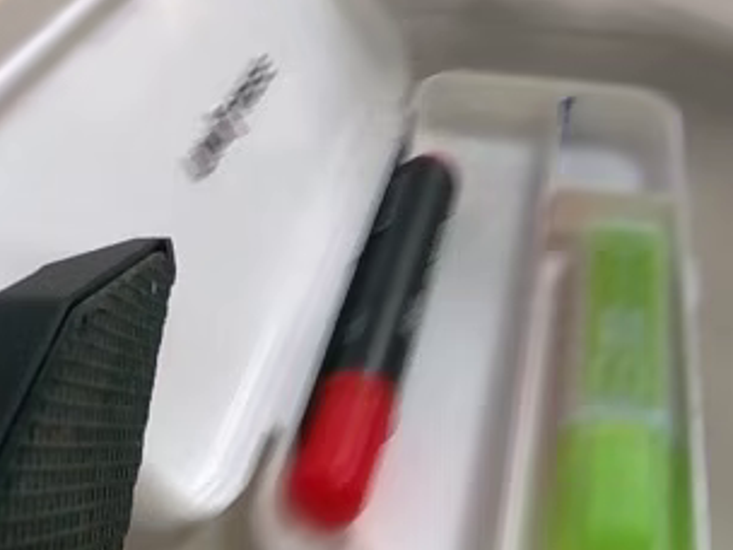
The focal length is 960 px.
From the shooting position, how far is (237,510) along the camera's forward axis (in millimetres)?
208

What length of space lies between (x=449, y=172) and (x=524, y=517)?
0.364ft

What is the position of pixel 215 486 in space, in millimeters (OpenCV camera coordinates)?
(-28, 40, 184)

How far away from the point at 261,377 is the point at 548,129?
0.471 feet

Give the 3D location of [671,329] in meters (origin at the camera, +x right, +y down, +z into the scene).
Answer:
(0.075, 0.013, 0.230)

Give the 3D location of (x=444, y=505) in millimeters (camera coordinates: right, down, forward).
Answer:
(17, 48, 203)

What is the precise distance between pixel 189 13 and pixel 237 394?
0.10 meters

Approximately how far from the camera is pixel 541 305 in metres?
0.25

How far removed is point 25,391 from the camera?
6.9 cm

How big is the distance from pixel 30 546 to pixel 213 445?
0.415 ft

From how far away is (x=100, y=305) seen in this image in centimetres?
8.2

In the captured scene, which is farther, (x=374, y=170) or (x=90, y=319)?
(x=374, y=170)

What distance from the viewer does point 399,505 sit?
20.4 cm

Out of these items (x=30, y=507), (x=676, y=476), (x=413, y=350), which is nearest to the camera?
(x=30, y=507)

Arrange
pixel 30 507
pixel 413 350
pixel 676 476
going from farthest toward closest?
pixel 413 350 > pixel 676 476 > pixel 30 507

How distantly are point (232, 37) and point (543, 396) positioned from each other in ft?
0.39

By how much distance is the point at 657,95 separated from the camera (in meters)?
0.31

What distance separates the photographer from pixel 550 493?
0.20 m

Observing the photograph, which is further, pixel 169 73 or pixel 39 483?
pixel 169 73

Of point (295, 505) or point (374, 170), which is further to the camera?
point (374, 170)

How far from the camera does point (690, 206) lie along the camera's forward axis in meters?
0.28

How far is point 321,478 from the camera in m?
0.19
